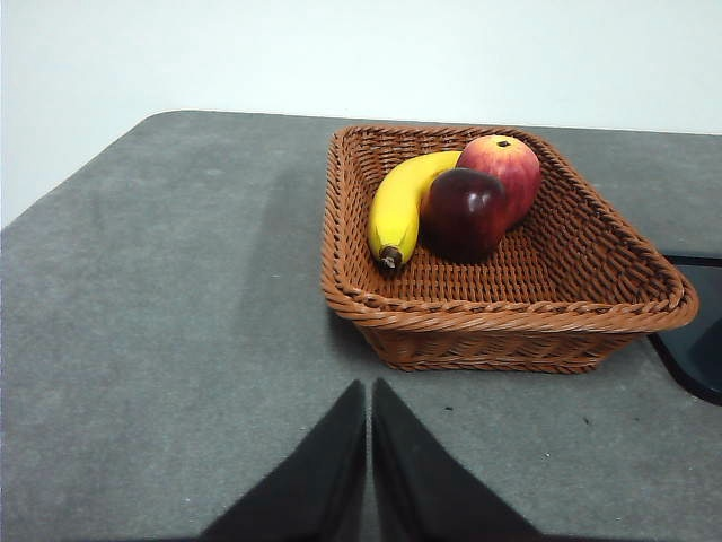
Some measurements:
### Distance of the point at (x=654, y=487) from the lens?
9.6 inches.

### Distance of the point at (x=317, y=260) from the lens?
15.7 inches.

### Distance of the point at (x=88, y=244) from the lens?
15.9 inches.

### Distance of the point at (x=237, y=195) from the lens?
19.3 inches.

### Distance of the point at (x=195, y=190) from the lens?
19.5 inches.

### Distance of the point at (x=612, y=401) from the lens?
11.4 inches.

